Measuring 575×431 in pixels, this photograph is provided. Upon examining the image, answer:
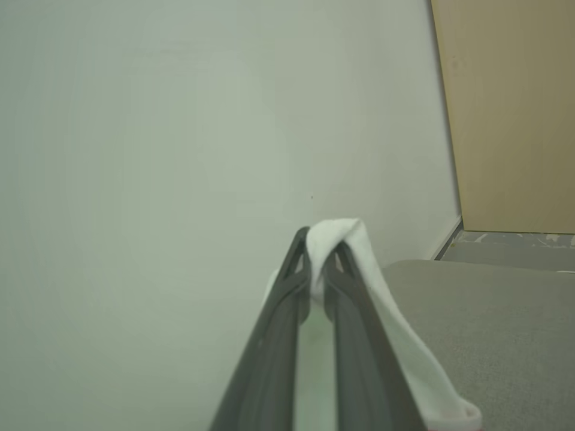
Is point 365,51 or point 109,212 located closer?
point 109,212

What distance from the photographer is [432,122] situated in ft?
3.649

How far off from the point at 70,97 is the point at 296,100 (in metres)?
0.407

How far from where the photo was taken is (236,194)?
555 mm

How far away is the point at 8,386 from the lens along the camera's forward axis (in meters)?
0.343

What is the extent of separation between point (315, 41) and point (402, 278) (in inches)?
23.01

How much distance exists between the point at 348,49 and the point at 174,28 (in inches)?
18.58

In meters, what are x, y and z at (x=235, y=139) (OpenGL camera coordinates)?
(-0.094, 0.140, -0.558)

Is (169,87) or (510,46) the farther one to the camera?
(510,46)

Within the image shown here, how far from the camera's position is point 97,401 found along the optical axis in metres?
0.399

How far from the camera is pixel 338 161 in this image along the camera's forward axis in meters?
0.739

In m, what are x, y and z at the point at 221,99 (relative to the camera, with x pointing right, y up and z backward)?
(-0.116, 0.208, -0.541)

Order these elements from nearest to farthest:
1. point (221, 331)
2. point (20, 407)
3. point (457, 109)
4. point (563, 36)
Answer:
1. point (20, 407)
2. point (221, 331)
3. point (563, 36)
4. point (457, 109)

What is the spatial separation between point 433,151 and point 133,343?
44.94 inches

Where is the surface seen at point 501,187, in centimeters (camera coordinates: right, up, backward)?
(85.3, 11.6, -108.4)

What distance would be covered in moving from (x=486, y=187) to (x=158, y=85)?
1.209 m

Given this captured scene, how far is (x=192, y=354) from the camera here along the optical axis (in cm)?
48.6

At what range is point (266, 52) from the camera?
1.985 feet

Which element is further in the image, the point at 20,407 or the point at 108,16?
the point at 108,16

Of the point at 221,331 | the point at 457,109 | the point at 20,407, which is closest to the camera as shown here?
the point at 20,407

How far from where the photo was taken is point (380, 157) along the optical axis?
86.1 cm

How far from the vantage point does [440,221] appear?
1.128m

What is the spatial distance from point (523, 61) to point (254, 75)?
0.931 metres
